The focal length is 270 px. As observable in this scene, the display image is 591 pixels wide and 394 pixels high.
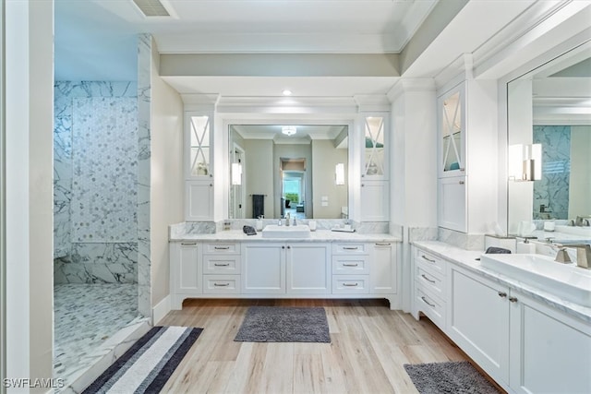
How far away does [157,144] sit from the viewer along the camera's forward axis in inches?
110

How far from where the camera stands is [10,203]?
46.6 inches

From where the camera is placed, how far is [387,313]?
9.88 ft

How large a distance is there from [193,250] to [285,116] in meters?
2.10

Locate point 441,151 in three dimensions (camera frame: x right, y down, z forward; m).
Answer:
(1.57, -0.49, 2.91)

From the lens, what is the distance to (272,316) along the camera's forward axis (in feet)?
9.50

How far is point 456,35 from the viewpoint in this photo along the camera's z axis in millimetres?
2109

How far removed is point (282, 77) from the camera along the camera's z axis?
9.35 ft

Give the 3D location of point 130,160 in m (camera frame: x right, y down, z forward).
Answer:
(-2.24, -0.50, 3.69)

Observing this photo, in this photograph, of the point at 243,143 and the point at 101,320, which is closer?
the point at 101,320

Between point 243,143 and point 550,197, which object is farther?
point 243,143

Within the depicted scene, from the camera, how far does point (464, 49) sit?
7.64 ft

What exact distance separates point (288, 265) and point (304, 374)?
4.18 feet

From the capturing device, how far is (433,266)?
8.41ft

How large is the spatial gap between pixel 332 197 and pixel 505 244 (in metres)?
2.00

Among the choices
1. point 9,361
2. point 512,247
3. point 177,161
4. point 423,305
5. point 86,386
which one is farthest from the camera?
point 177,161

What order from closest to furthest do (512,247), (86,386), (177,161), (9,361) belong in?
(9,361) → (86,386) → (512,247) → (177,161)

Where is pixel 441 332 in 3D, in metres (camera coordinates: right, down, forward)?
(1.39, 1.29, 2.59)

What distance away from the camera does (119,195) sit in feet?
12.1

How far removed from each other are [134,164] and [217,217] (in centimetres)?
138

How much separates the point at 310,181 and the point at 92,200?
9.74ft

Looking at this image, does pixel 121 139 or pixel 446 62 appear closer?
pixel 446 62

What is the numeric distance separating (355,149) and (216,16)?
7.18 ft
